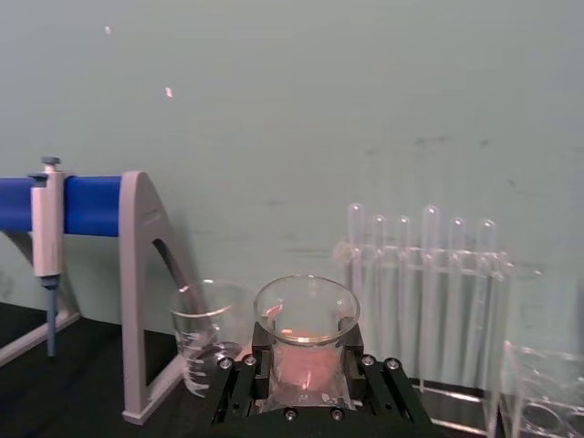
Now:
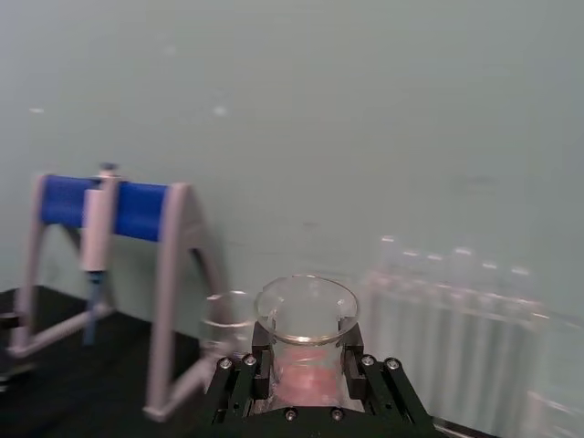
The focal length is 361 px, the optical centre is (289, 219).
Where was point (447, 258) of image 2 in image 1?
[416, 220]
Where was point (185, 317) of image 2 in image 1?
[156, 313]
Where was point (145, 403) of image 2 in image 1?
[124, 408]
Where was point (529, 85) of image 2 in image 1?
[482, 37]
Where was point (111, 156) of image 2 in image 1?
[54, 149]
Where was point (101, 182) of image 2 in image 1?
[47, 178]
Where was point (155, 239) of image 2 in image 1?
[114, 234]
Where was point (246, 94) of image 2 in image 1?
[194, 70]
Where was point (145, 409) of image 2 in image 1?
[125, 413]
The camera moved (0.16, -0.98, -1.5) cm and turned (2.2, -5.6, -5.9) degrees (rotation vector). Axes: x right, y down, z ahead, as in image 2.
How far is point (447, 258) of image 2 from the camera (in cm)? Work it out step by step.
Same point in image 1: (416, 220)
Lens distortion: small
With the camera's turn undone = (416, 220) rotated by (-2.2, 5.6, 5.9) degrees = (456, 250)
Parallax in x = 456 - 447 = 9 px, too small to triangulate
Depth ≈ 37.7 cm
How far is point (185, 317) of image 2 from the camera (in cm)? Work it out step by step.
Same point in image 1: (156, 313)
Lens distortion: small
With the camera's turn undone = (156, 313) rotated by (-2.2, 5.6, 5.9) degrees = (184, 313)
Parallax in y = 313 - 317 = -4 px, too small to triangulate
Depth ≈ 59.5 cm
